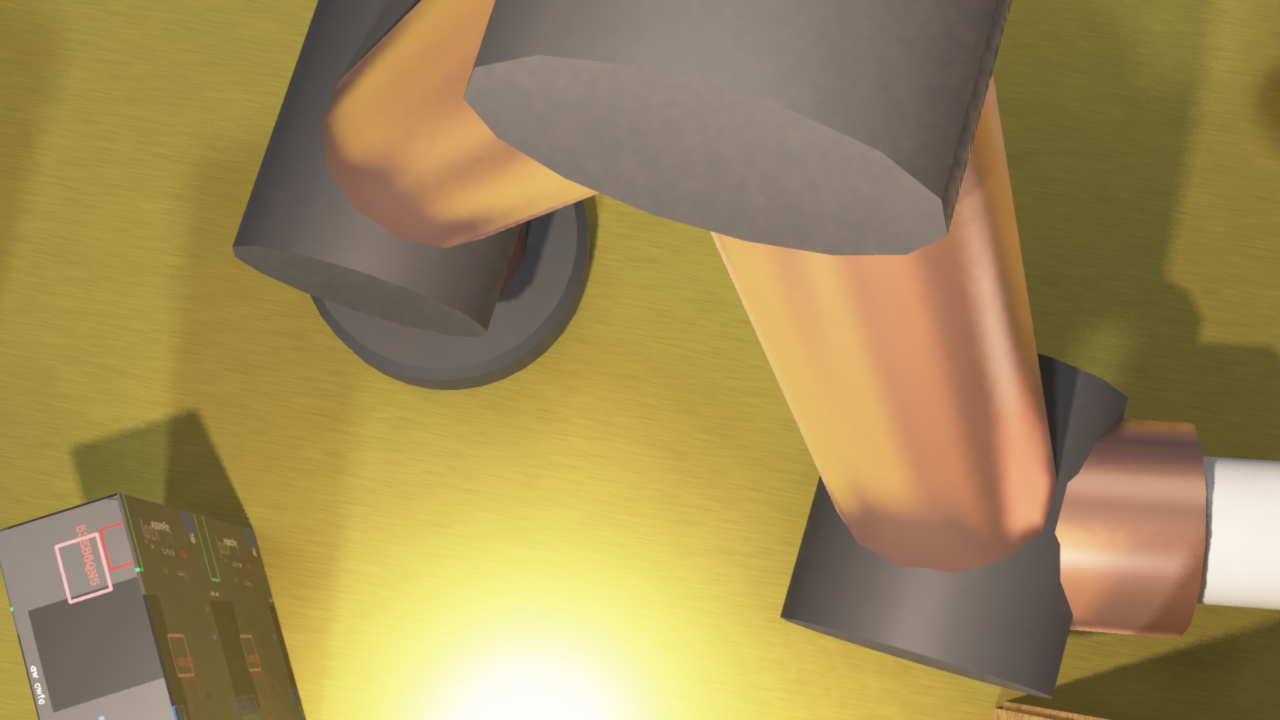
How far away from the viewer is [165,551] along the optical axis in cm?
52.7

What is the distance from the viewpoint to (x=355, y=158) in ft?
1.558

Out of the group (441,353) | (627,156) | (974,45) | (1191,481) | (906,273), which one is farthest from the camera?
(441,353)

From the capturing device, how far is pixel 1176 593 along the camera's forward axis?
19.14 inches

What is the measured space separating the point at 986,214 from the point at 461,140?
12.6 centimetres

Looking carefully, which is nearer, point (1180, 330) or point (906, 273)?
point (906, 273)

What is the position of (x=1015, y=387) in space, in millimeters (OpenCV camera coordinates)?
(92, 7, 406)

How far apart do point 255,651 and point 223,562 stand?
0.116 ft

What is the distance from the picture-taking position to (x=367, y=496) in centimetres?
67.0

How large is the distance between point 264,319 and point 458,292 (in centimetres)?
19.2

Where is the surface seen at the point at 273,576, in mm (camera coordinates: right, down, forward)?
(-147, 87, 665)

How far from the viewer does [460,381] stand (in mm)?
654

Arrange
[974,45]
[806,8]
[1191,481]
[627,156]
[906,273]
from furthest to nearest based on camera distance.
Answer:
[1191,481] > [906,273] > [627,156] > [974,45] > [806,8]

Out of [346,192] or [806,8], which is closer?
[806,8]

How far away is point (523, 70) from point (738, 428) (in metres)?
0.420

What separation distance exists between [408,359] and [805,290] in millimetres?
324

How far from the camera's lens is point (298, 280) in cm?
55.5

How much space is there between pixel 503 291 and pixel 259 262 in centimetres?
12.7

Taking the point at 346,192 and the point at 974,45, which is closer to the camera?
the point at 974,45

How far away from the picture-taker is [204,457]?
67.3cm

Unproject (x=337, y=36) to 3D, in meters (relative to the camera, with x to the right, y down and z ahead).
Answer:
(-0.095, -0.102, 0.520)

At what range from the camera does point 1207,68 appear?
699 mm

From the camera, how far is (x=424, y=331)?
64.5cm
